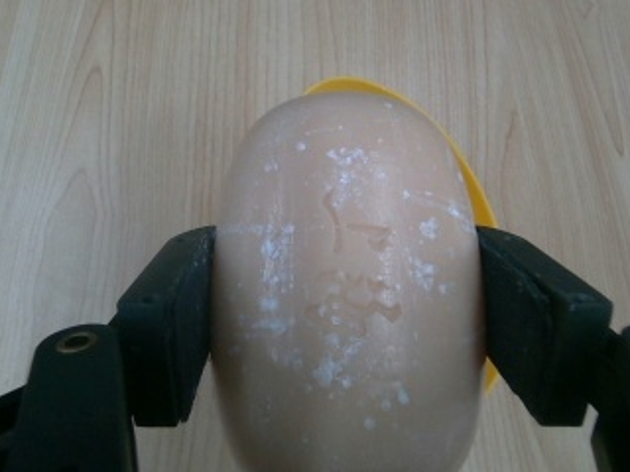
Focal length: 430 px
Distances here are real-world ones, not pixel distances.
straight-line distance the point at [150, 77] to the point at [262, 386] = 0.206 meters
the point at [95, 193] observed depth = 0.204 meters
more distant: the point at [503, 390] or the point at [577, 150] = the point at [577, 150]
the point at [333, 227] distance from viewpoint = 0.072 meters
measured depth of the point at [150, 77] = 0.225 meters
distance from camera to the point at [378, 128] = 0.081 meters
